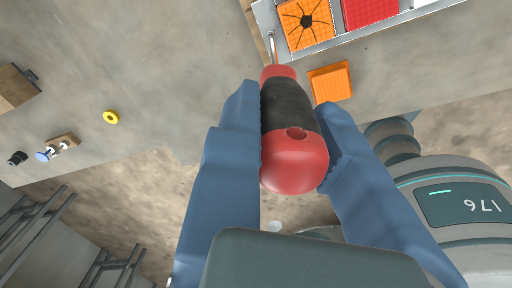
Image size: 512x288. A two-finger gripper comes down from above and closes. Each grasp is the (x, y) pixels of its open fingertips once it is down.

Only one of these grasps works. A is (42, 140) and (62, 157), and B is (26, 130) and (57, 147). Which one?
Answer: A

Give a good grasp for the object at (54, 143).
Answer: [[44, 140], [63, 157]]

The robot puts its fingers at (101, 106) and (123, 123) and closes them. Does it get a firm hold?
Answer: Yes

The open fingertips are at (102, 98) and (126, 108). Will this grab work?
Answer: No

